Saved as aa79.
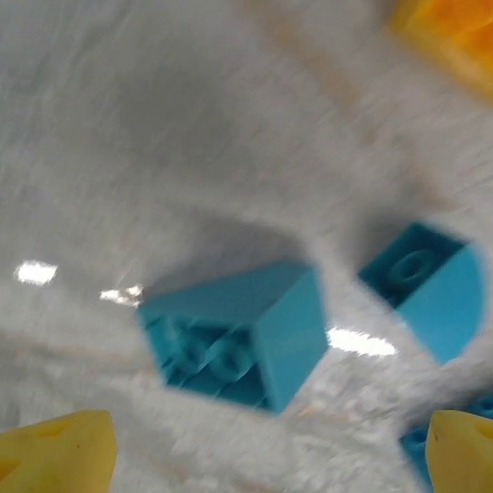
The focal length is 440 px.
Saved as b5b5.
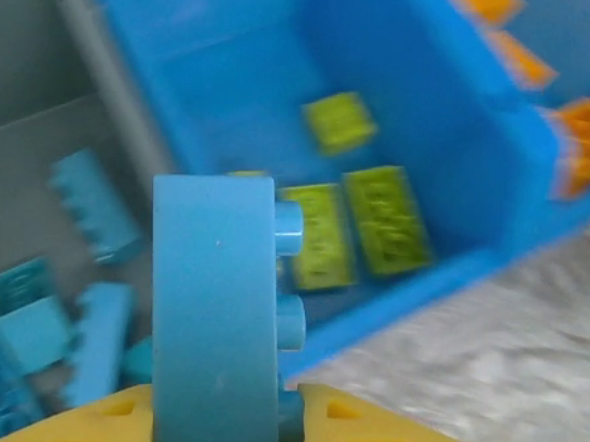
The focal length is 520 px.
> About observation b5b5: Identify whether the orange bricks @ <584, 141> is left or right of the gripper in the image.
Right.
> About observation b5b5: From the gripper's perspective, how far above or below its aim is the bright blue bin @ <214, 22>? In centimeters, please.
4.2 centimetres up.
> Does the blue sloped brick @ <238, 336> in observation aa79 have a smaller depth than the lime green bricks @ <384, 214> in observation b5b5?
Yes.
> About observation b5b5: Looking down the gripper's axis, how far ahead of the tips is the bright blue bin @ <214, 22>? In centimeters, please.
About 29.8 centimetres.
